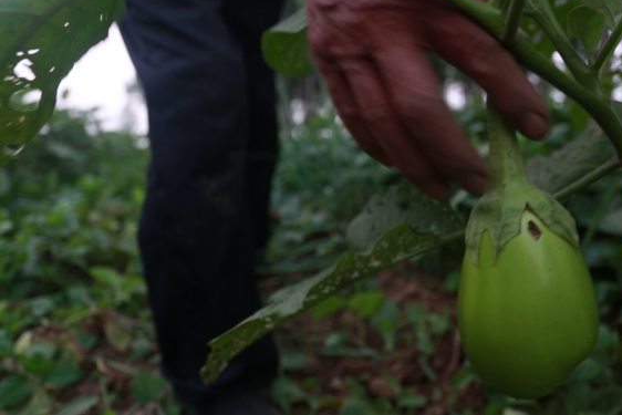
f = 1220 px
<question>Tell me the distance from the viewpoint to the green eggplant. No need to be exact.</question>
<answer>About 59cm from the camera.</answer>
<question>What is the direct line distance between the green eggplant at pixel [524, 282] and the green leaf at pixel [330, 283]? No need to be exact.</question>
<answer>It's about 15cm.</answer>
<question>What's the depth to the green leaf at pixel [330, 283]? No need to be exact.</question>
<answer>About 70cm from the camera.</answer>
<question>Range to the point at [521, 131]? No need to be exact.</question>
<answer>It's roughly 63cm from the lens.</answer>
